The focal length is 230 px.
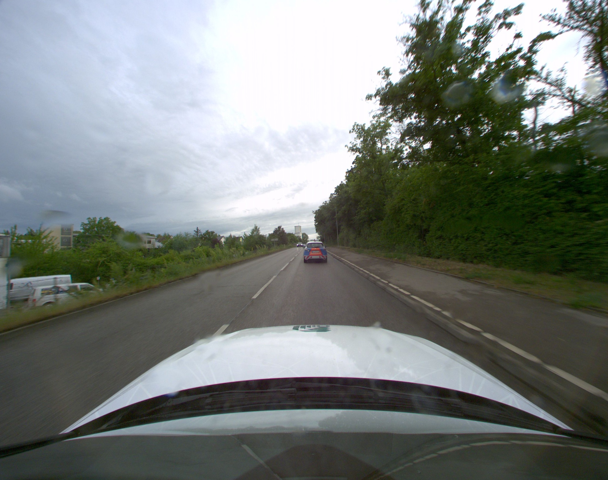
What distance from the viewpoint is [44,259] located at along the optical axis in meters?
28.7

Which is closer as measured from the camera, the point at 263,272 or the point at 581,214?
the point at 581,214

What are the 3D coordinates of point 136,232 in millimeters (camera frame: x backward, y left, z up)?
(-69734, 52710, 1724)

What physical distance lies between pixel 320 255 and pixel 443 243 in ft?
23.9

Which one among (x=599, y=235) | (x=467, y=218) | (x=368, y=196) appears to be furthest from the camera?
(x=368, y=196)

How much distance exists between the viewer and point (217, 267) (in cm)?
1338

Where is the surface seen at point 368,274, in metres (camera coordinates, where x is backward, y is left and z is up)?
(-9.25, -2.44, -1.43)

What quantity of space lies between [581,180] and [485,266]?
3.47 m

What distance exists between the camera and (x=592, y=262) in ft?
17.6

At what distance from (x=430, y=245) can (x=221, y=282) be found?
10.6m

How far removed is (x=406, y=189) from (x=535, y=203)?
900cm

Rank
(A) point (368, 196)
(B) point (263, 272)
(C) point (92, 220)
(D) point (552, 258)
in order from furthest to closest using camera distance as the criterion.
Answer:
(C) point (92, 220)
(A) point (368, 196)
(B) point (263, 272)
(D) point (552, 258)

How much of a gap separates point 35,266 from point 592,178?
162 ft

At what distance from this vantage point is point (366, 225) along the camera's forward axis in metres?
26.6

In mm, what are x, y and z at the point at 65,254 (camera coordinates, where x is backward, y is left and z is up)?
(-33059, 35254, -2333)

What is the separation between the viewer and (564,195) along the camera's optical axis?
6.62 m

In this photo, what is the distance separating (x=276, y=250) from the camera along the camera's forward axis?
123ft

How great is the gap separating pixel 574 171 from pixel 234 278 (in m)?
12.2

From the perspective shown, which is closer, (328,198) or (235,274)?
(235,274)

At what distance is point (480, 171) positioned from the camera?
8427 millimetres

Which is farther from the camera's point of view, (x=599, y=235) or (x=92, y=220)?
(x=92, y=220)

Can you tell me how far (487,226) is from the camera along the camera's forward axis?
838 centimetres

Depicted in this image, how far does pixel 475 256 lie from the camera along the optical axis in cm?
919
